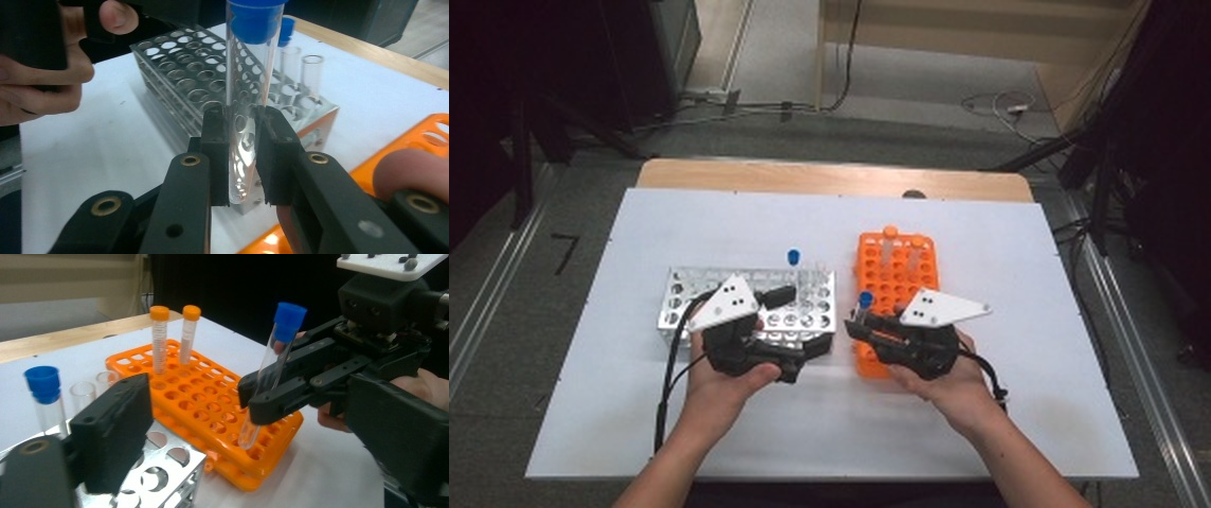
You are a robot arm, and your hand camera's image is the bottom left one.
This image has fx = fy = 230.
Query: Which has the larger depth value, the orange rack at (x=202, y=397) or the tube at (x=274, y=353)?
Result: orange rack
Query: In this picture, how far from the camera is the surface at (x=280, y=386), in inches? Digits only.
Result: 5.9
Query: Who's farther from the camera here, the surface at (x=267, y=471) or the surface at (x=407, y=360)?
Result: surface at (x=267, y=471)
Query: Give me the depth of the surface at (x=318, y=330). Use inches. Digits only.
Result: 7.6
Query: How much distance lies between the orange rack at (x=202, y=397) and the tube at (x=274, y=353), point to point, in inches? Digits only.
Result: 6.1
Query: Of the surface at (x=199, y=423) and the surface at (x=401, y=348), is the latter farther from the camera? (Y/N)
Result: N.
